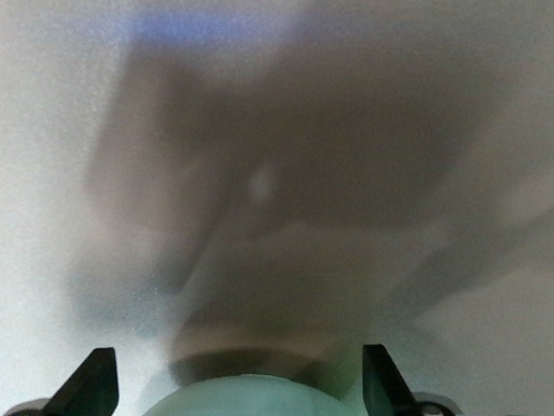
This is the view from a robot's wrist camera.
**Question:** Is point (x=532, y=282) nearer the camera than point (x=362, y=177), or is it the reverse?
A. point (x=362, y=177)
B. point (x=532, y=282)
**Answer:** A

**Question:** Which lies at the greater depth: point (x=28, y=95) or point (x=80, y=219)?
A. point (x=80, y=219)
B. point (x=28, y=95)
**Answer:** A

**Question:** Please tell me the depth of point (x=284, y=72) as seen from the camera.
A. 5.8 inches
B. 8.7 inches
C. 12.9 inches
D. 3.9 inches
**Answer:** D

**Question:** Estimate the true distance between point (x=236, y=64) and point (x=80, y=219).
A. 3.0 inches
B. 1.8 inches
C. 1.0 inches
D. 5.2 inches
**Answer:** A

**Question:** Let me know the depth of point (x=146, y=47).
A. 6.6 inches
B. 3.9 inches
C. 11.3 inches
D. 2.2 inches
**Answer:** B

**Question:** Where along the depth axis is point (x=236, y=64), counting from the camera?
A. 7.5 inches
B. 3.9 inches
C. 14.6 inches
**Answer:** B

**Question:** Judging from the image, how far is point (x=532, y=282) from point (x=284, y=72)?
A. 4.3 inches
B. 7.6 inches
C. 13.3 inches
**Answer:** A

